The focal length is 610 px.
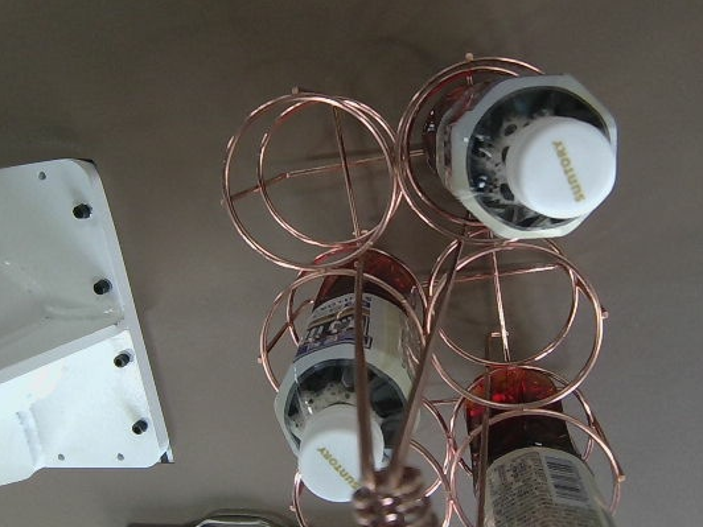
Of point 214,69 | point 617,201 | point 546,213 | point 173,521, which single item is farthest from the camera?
point 173,521

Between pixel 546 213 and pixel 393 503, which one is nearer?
pixel 393 503

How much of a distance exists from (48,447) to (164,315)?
16.9 cm

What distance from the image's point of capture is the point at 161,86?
0.437 meters

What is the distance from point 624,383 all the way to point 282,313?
249 millimetres

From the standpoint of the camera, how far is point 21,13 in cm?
44.7

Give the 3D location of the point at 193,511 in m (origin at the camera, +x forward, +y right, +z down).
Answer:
(0.540, -0.136, 0.215)

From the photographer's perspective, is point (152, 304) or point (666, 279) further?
point (152, 304)

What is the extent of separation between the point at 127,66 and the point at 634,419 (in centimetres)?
43.3

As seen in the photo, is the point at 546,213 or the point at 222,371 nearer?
the point at 546,213

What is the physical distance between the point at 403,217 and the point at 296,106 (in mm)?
104

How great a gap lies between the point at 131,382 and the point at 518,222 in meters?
0.379

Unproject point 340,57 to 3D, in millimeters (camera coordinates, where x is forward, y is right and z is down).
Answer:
(401, -7, -135)

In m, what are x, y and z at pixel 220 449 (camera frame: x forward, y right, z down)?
(0.514, -0.108, 0.154)

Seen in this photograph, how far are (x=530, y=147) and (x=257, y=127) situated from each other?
27.2 cm

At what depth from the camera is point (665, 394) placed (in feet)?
1.349

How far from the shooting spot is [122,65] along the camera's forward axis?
0.440m

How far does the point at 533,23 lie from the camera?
1.205ft

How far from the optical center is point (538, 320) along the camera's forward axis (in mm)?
418

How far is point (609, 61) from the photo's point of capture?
363 mm

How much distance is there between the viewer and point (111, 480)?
55.3 centimetres

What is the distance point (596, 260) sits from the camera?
1.306 ft

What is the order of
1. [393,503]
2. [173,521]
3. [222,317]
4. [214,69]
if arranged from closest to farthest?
[393,503]
[214,69]
[222,317]
[173,521]
